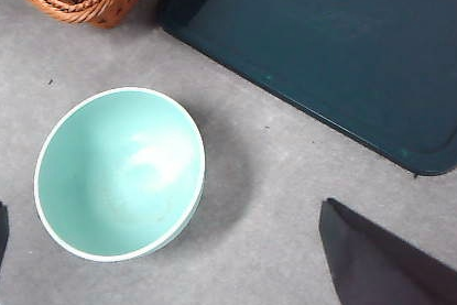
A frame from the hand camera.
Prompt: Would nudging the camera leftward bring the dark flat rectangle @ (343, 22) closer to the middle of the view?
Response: No.

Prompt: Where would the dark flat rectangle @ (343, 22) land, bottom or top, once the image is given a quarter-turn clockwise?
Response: Bottom.

